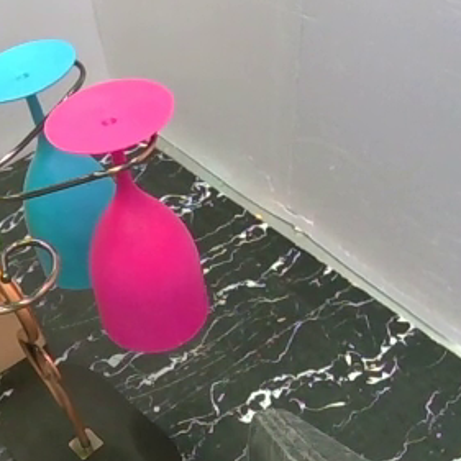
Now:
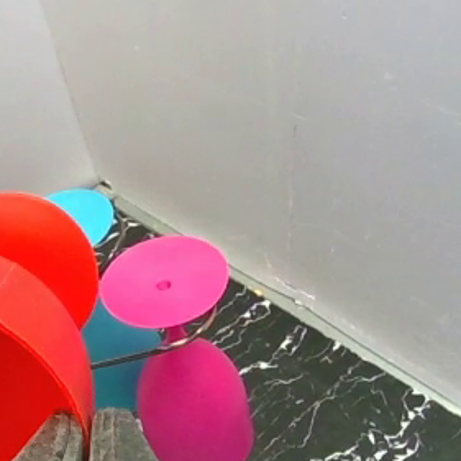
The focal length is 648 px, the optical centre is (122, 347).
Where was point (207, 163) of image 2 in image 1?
[217, 76]
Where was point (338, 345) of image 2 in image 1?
[330, 270]
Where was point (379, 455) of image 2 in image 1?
[353, 376]
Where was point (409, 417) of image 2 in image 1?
[390, 342]
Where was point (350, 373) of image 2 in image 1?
[337, 297]
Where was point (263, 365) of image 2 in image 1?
[250, 283]
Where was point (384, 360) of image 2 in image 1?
[375, 288]
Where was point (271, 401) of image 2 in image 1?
[252, 317]
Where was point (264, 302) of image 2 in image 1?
[262, 225]
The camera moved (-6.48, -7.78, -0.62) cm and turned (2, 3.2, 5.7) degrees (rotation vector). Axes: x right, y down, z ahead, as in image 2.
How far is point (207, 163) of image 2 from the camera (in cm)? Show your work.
Match in image 1: (217, 76)
Lens distortion: small
With the camera's turn undone = (217, 76) rotated by (-2, -3.2, -5.7) degrees = (154, 97)
Parallax in y = 97 - 163 = -66 px
Pixels from centre = 97 - 347 = -250 px
Depth = (focal length * move down - pixels from centre * move ahead) / parallax = (648 * (-7.78) - (-250) * (-0.62)) / (-66) = (-5041.44 - 155) / (-66) = -5196.44 / (-66) = 78.7 cm
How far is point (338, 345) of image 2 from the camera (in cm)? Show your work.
Match in image 1: (330, 270)
Lens distortion: small
With the camera's turn undone = (330, 270) rotated by (-2, -3.2, -5.7) degrees = (283, 276)
Parallax in y = 276 - 345 = -69 px
Pixels from centre = 276 - 347 = -71 px
Depth = (focal length * move down - pixels from centre * move ahead) / parallax = (648 * (-7.78) - (-71) * (-0.62)) / (-69) = (-5041.44 - 44.02) / (-69) = -5085.46 / (-69) = 73.7 cm
